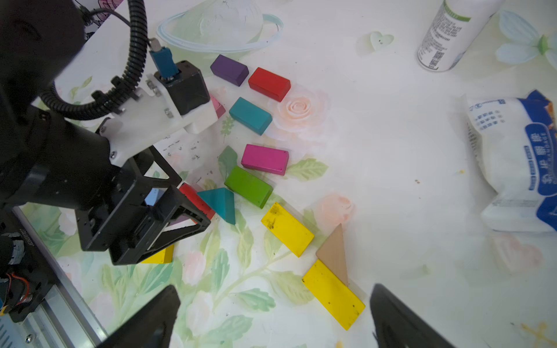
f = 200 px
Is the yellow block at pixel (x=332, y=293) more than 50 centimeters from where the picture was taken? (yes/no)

No

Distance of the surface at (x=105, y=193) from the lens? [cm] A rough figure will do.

15 centimeters

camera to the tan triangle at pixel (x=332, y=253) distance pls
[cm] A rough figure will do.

20 centimeters

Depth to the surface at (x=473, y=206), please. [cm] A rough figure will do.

21 centimeters

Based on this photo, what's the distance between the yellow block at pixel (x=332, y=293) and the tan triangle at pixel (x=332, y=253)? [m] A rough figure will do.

0.04 meters

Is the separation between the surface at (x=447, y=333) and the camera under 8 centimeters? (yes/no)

No

